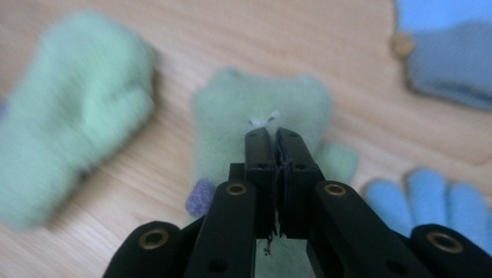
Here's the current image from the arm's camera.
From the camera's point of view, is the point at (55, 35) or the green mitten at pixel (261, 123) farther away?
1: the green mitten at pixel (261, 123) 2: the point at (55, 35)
2

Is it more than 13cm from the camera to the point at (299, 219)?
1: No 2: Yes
1

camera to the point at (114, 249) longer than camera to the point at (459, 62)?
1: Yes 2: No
2

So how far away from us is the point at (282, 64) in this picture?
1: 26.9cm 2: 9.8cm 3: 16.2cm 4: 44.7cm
3

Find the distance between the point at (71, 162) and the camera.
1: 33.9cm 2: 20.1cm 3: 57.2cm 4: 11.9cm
4

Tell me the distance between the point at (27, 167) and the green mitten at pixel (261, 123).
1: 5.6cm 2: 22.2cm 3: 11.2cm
3

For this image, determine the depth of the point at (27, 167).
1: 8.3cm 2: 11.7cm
2

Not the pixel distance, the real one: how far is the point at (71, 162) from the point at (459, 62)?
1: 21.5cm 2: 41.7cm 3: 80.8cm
1

